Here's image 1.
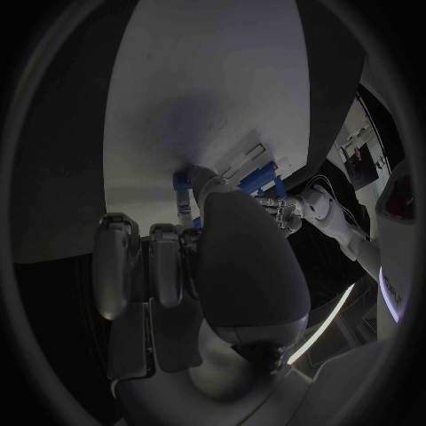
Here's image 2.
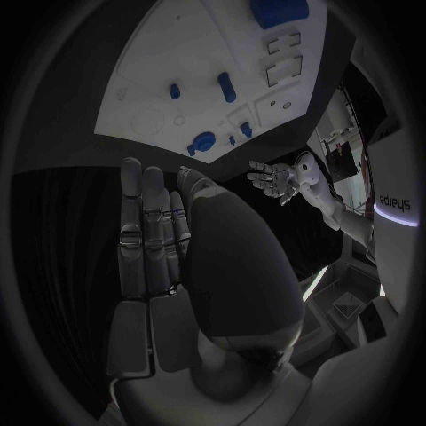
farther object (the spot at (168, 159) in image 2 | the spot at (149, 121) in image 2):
the spot at (168, 159) in image 2
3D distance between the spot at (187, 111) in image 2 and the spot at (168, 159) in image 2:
174 millimeters
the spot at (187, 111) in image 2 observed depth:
182 millimeters
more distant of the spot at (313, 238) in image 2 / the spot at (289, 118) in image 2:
the spot at (313, 238) in image 2
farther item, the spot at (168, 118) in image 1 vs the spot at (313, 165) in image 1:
the spot at (313, 165) in image 1
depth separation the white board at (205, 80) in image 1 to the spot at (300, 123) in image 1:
56 millimeters
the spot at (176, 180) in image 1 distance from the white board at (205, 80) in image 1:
83 millimeters
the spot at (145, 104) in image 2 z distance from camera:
144 millimeters
